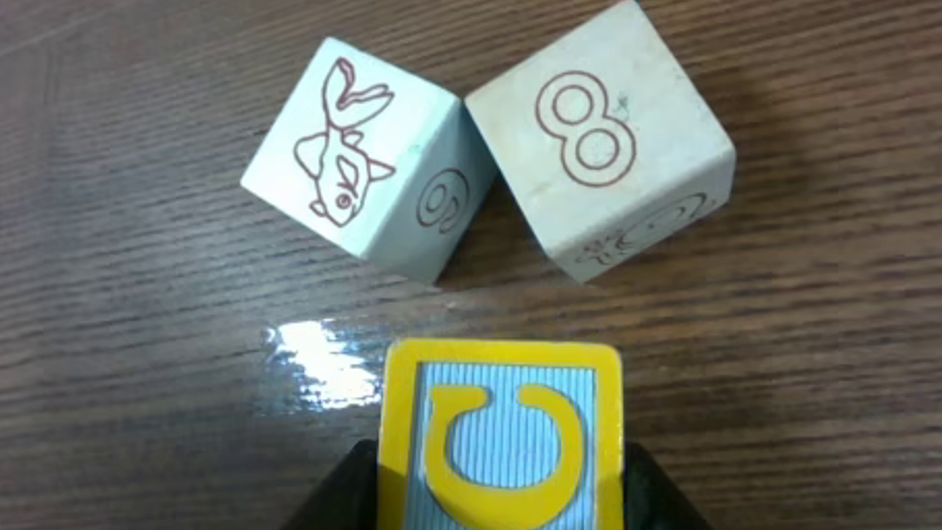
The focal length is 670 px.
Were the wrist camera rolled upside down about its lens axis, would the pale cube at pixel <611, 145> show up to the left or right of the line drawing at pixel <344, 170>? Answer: left
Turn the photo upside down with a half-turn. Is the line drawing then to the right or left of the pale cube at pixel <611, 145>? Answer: right
